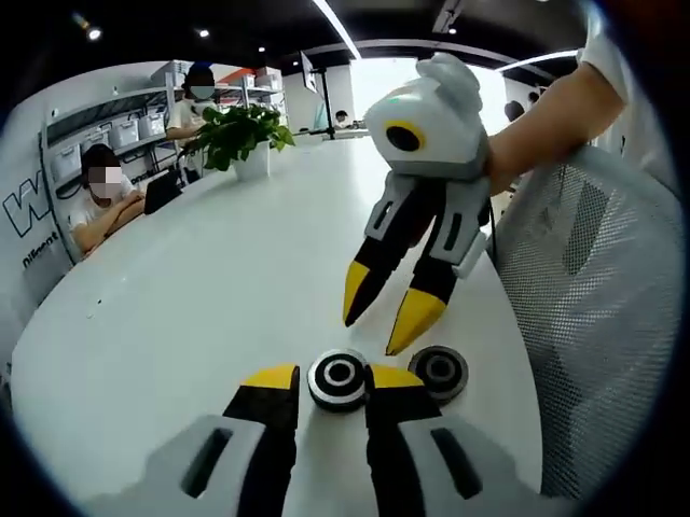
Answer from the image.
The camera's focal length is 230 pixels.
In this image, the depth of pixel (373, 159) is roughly seven hundred eighty-nine millimetres.
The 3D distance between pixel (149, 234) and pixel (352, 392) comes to six hundred forty-five millimetres.
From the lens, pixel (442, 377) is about one hundred nineteen millimetres away.
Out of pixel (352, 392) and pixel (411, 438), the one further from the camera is pixel (352, 392).
